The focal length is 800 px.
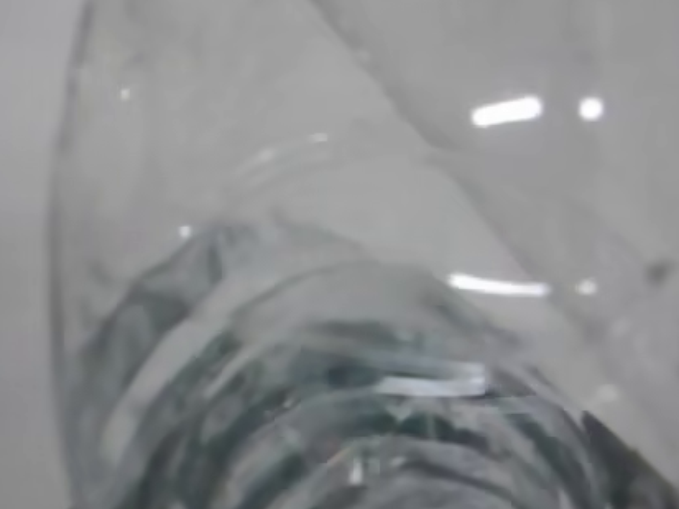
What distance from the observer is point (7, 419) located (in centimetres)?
26.4

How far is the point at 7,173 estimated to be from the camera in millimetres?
336

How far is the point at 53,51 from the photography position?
404mm

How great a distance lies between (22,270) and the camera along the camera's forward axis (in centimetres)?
30.7

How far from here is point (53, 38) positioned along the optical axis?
41.0 cm

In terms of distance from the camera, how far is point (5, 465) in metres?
0.254
